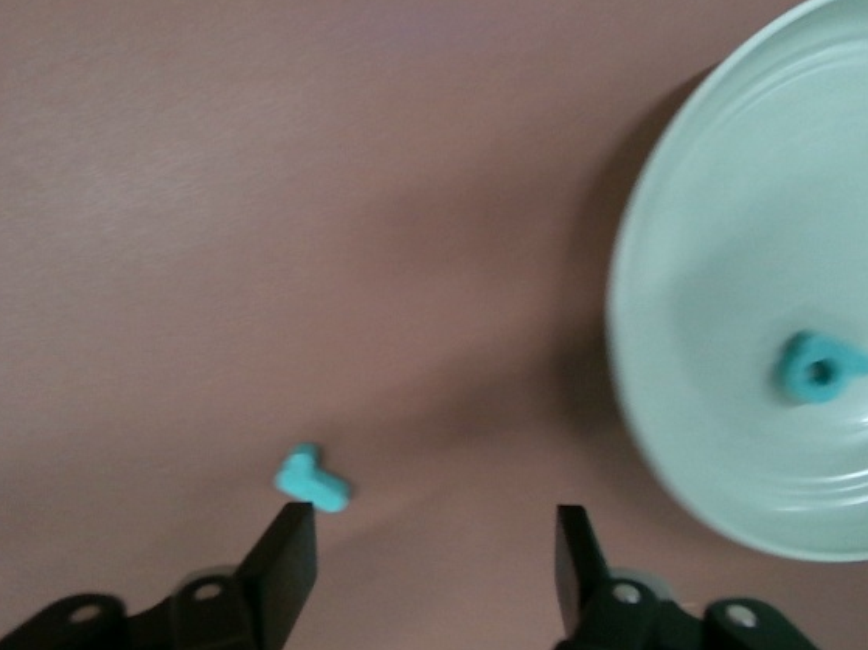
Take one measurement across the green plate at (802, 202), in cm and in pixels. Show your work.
Real size ≈ 18.6 cm
Edge pixels: (789, 13), (789, 556)
Size in pixels = 556 - 13 = 543 px
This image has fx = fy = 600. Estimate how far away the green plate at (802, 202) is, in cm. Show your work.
Distance = focal length × real size / size in pixels = 600 × 18.6 / 543 = 20.6 cm
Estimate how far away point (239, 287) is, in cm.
20.4
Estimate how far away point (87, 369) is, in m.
0.205
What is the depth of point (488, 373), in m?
0.218
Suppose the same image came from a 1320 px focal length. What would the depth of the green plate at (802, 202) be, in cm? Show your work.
Distance = focal length × real size / size in pixels = 1320 × 18.6 / 543 = 45.2 cm
